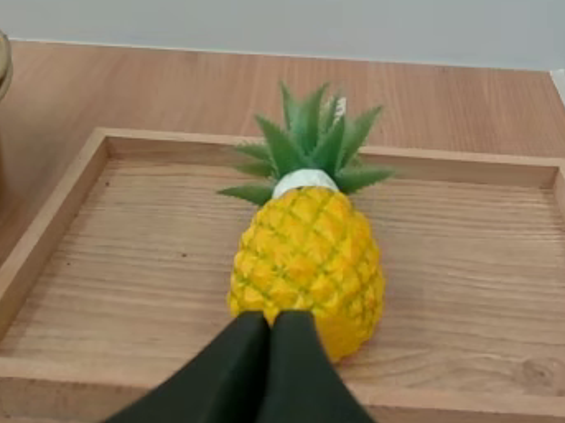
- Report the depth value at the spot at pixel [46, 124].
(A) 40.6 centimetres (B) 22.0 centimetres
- (A) 40.6 centimetres
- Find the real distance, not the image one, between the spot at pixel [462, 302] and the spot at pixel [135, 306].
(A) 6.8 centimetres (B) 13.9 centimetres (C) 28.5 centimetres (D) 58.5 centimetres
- (B) 13.9 centimetres
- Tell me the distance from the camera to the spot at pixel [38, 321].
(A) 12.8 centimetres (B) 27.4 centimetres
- (B) 27.4 centimetres
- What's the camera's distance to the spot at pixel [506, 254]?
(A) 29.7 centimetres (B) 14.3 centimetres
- (A) 29.7 centimetres
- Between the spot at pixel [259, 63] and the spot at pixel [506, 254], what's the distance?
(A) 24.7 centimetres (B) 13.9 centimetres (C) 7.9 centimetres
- (A) 24.7 centimetres
